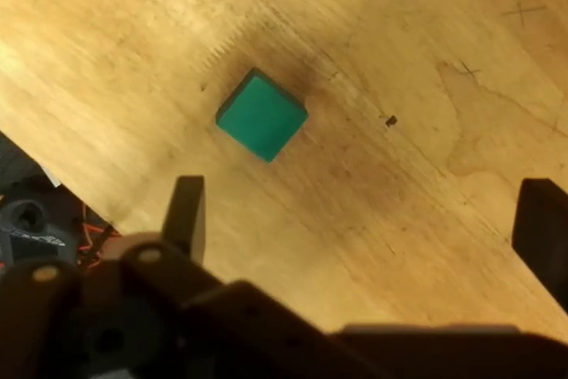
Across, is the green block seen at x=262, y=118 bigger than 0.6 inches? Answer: Yes.
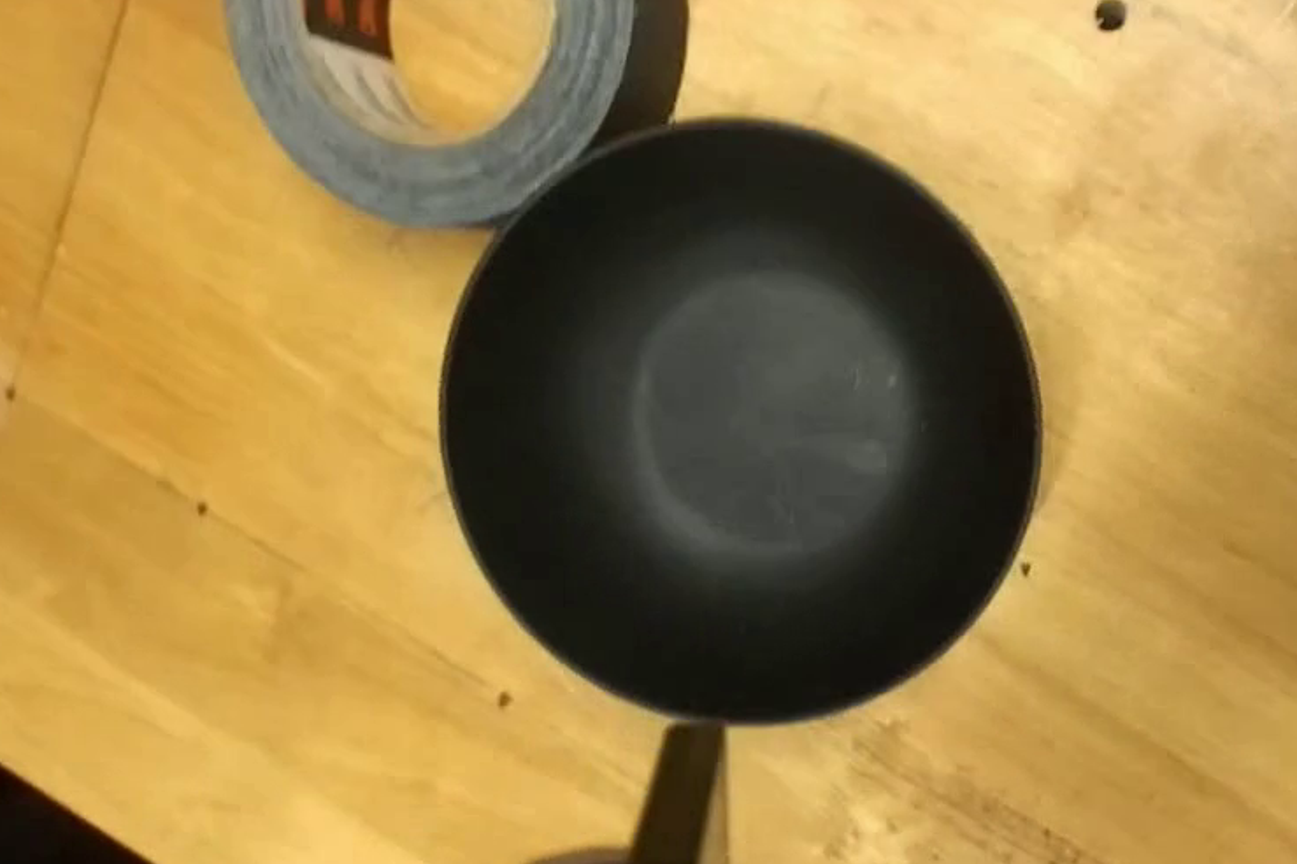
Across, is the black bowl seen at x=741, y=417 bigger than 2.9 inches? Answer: Yes.
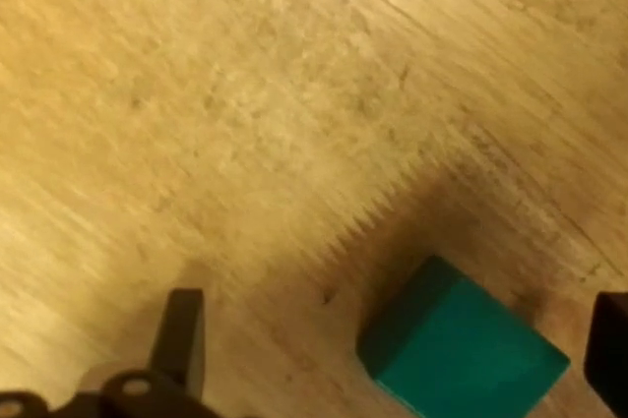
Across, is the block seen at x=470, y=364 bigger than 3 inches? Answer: No.
